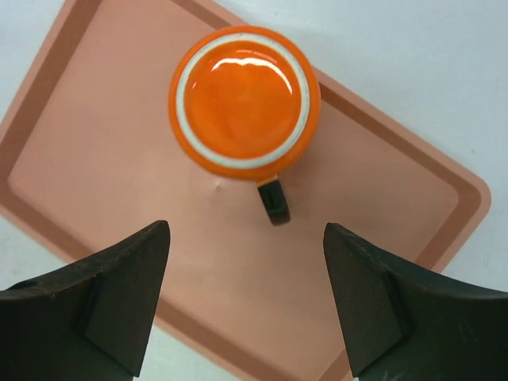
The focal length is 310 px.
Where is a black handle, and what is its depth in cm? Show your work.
Position in the image: (271, 190)
Opposite edges: (264, 206), (285, 199)
Size in pixels = √((285 - 264)² + (206 - 199)²) = 22 px
Actual size ≈ 1.4 cm
Depth = focal length · actual size / size in pixels = 310 · 1.4 / 22 = 19.7 cm
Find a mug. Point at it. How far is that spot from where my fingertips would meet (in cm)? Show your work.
Where the fingertips would meet: pixel (246, 228), depth ≈ 14.9 cm
Mug: pixel (246, 97), depth ≈ 16.6 cm
Ahead = object depth - fingertip depth = 16.6 - 14.9 = 1.7 cm
Right of the fingertips ≈ 0.0 cm
Down from the fingertips ≈ -6.8 cm
Distance = √(ahead² + right² + down²) = √(1.7² + 0.0² + (-6.8)²) = 7.0 cm
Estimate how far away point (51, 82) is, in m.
0.249
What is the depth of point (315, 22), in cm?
25.1
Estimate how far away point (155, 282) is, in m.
0.127
